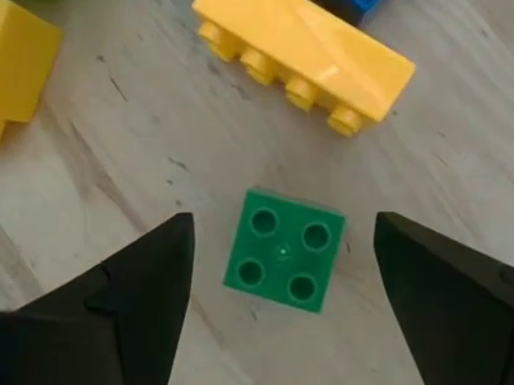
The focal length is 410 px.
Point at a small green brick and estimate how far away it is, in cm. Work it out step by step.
Pixel: (288, 231)
Edges: (236, 236), (333, 264)
Size in the image = sqrt((333 - 236)^2 + (264 - 236)^2) = 101 px
True size ≈ 3.1 cm
Distance = focal length * true size / size in the image = 410 * 3.1 / 101 = 12.6 cm
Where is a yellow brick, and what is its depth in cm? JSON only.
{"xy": [342, 73], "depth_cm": 11.4}
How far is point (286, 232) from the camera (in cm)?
12.6
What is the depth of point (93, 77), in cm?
15.5
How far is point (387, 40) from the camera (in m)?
0.142
